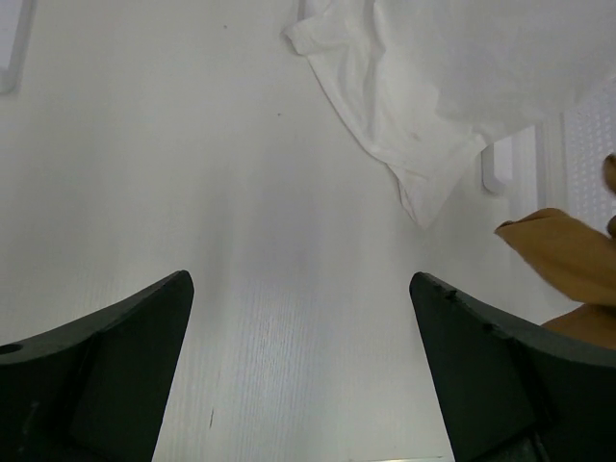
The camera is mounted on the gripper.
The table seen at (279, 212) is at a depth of 37.4cm.
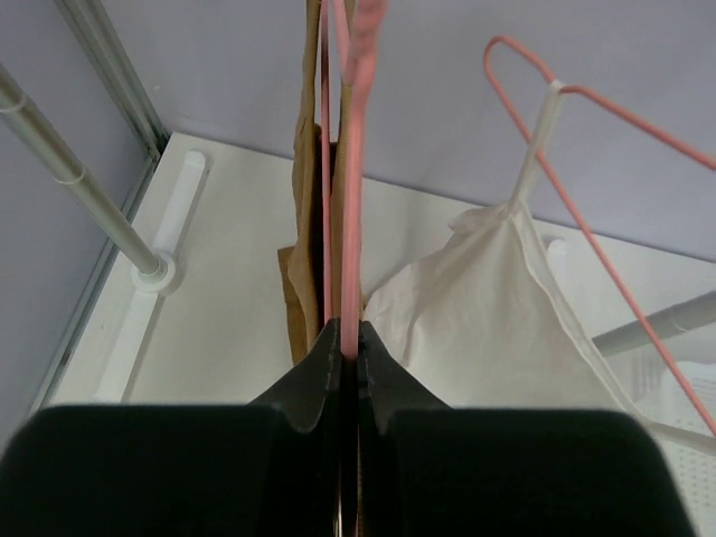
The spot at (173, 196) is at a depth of 59.3cm.
